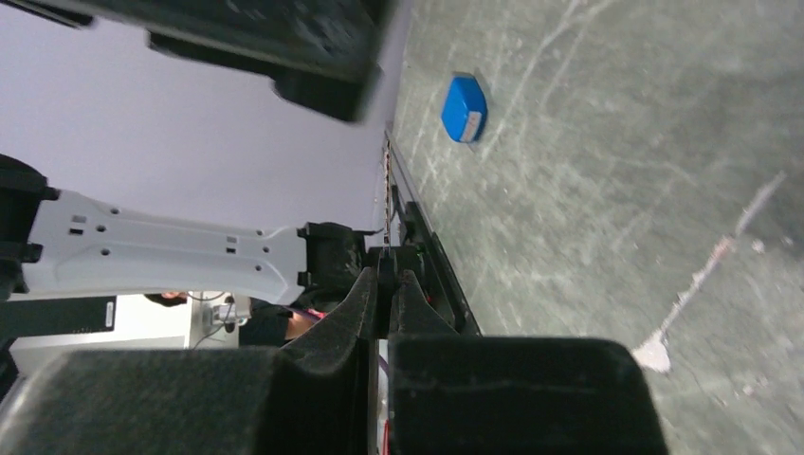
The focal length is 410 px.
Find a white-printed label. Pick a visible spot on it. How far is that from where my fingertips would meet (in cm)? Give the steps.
Where the fingertips would meet: pixel (393, 277), depth ≈ 14.9 cm
White-printed label: pixel (473, 122), depth ≈ 33.3 cm
Forward = object depth − fingertip depth = 33.3 − 14.9 = 18.4 cm
Right of the fingertips ≈ 5.8 cm
Down from the fingertips ≈ -10.2 cm
Distance = √(forward² + right² + down²) = √(18.4² + 5.8² + (-10.2)²) = 21.8 cm
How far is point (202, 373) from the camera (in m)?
0.03
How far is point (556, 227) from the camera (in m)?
0.25
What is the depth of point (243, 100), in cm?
59.4
